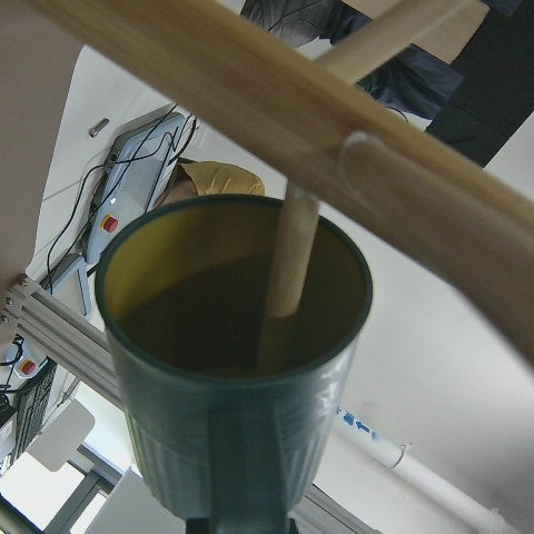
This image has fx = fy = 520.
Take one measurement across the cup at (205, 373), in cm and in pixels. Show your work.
Physical size ≈ 10.7 cm
Endpoints: (163, 506), (263, 197)
Size in pixels = sqrt((263 - 163)^2 + (506 - 197)^2) = 325 px
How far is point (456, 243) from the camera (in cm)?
11.4
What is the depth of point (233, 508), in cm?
11.1
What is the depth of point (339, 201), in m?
0.125
